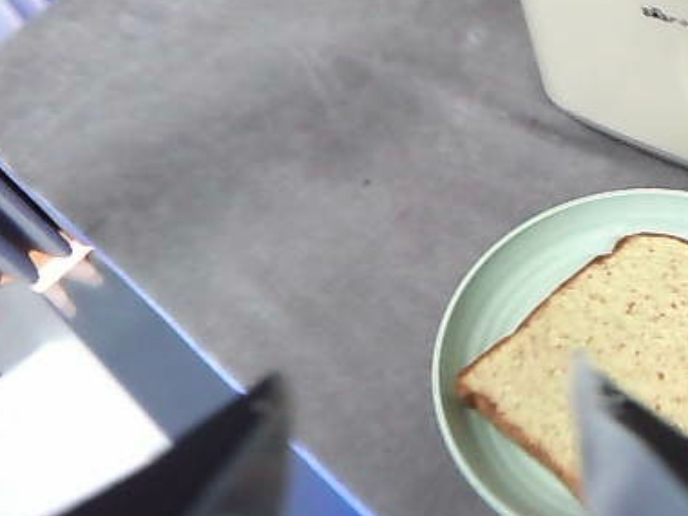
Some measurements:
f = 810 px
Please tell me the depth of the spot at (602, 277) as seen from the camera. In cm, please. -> About 41.0 cm.
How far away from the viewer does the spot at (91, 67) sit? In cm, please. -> About 74.5 cm.
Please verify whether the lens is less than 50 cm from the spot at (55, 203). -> No.
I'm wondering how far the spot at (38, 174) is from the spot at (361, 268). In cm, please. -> About 31.6 cm.
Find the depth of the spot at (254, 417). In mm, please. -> About 111 mm.
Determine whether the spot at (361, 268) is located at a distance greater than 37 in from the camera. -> No.
